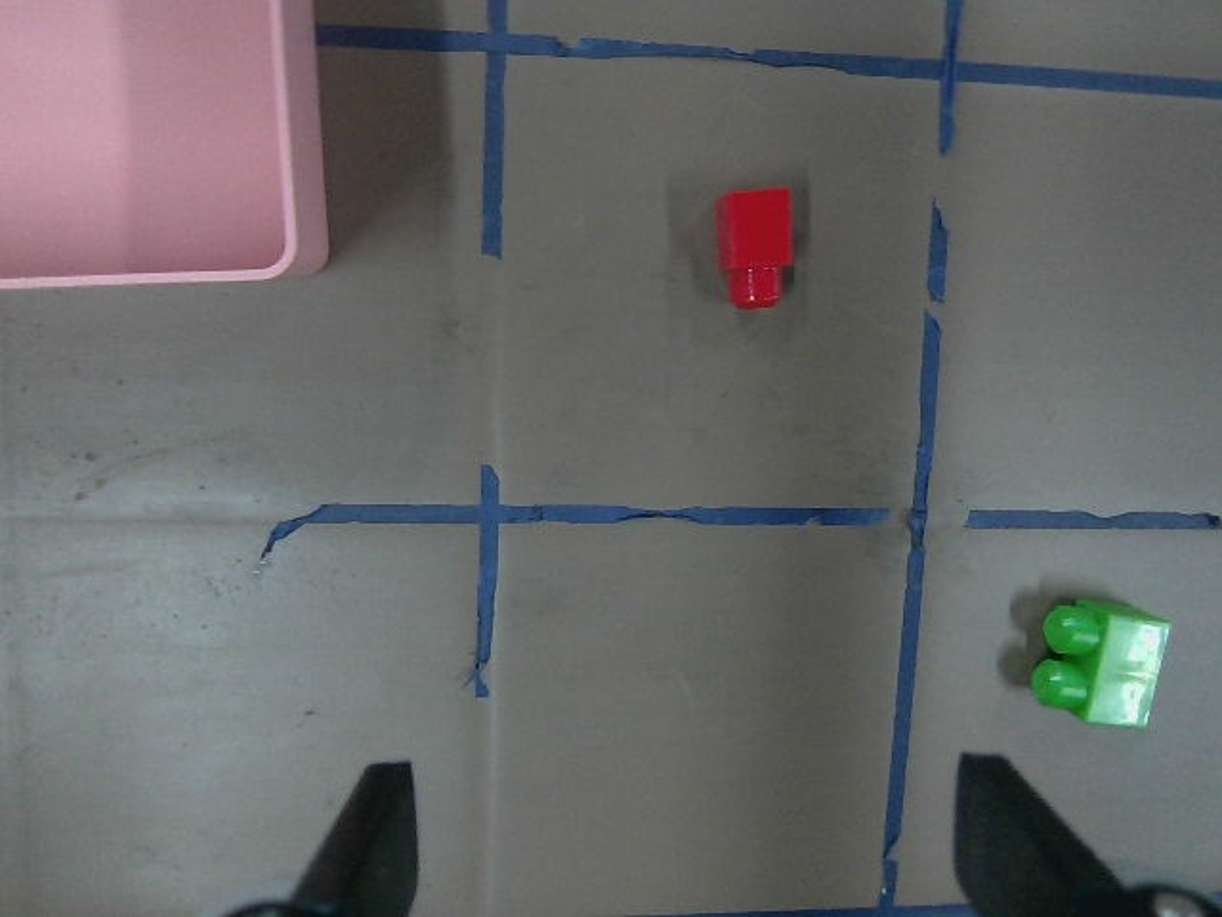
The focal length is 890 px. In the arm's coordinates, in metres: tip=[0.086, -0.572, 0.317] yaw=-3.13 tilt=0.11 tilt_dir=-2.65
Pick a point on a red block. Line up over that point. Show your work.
Red block: pixel (753, 218)
Where the gripper would land: (582, 531)
Error right in the image ≈ 0.086 m
Error up in the image ≈ 0.157 m
Image right, in the arm's axes = (cos(yaw), sin(yaw)) = (cos(-3.13), sin(-3.13)) = (-1.000, -0.012)
Image up, in the arm's axes = (-sin(yaw), cos(yaw)) = (0.012, -1.000)
Move = error right × image right + error up × image up = 0.086 × (-1.000, -0.012) + 0.157 × (0.012, -1.000) = (-0.084, -0.158) m
Target = tip + move = (0.086, -0.572) + (-0.084, -0.158) = (0.002, -0.730) m
Distance to move = √((-0.084)² + (-0.158)²) = 0.179 m
Already lined up (within 0.02 m)? 0.179 ≥ 0.02, so no
